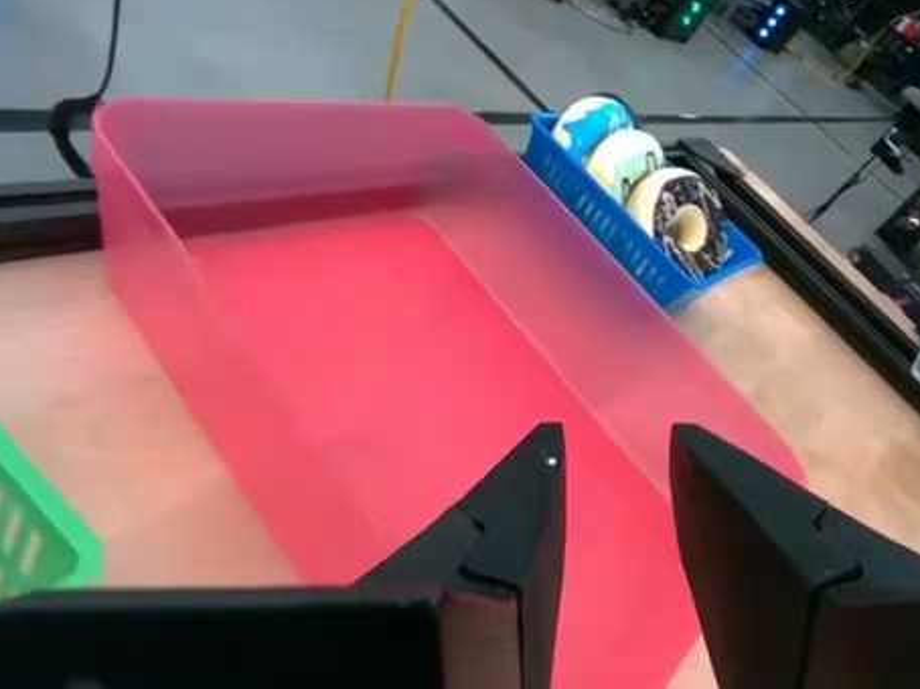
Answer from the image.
The move that takes the tool tip to the green basket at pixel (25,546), in its own frame, is 5 in to the left, 2 in down and 1 in forward.
Right now, the pink bin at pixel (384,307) is 9 in from the gripper tips.
